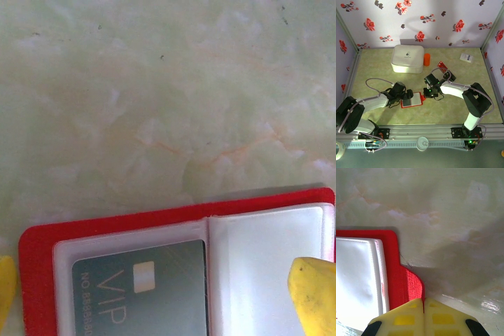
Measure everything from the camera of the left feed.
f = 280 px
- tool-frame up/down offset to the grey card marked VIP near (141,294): 1.0 in down
